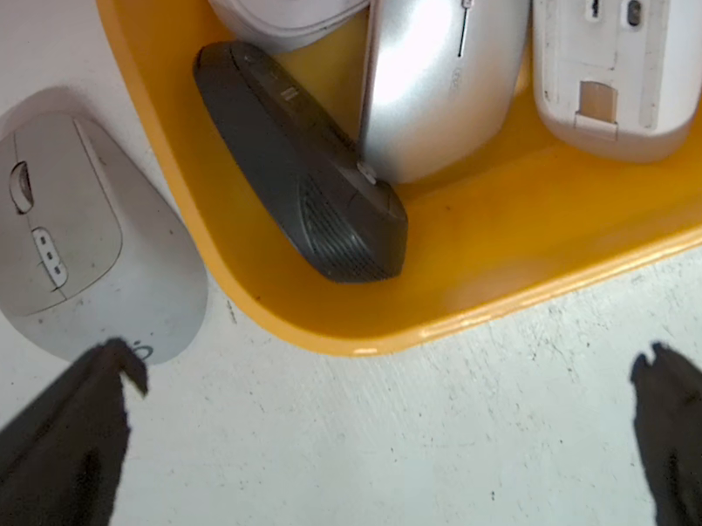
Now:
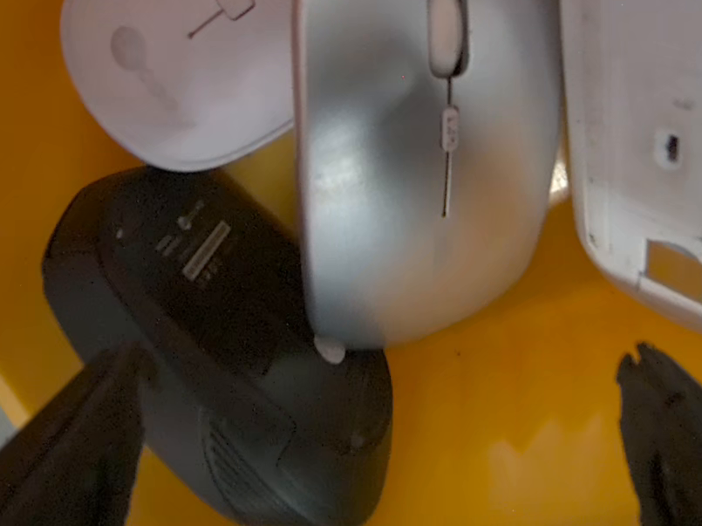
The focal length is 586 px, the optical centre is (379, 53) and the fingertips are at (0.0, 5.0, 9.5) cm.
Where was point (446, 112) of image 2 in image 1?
out of view
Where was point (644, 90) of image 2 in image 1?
out of view
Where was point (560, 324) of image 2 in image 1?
[519, 179]
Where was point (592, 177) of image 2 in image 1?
[548, 42]
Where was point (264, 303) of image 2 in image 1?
[332, 127]
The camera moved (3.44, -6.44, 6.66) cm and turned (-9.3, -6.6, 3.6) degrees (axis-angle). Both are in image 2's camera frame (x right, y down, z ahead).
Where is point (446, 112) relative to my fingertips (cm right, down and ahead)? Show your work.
Same point in image 1: out of view, so can't triangulate
Estimated depth ≈ 11.8 cm
Right of the camera = (x − centre x) × depth ÷ focal length = (446 − 379) × 11.8 ÷ 586 = 1.3 cm
Down from the camera = (y − centre y) × depth ÷ focal length = (112 − 53) × 11.8 ÷ 586 = 1.2 cm
Offset = (right, down, depth) − fingertips = (1.3, 1.2, 11.8) − (0.0, 5.0, 9.5) = (1.3, -3.8, 2.3) cm
Is that point where the fingertips would close? no
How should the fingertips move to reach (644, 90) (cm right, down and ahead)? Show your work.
Same point in image 1: out of view, so can't triangulate
Estimated depth ≈ 10.5 cm
Right of the camera = (x − centre x) × depth ÷ focal length = (644 − 379) × 10.5 ÷ 586 = 4.7 cm
Down from the camera = (y − centre y) × depth ÷ focal length = (90 − 53) × 10.5 ÷ 586 = 0.7 cm
Offset = (right, down, depth) − fingertips = (4.7, 0.7, 10.5) − (0.0, 5.0, 9.5) = (4.7, -4.3, 1.0) cm
Is that point where the fingertips would close? no
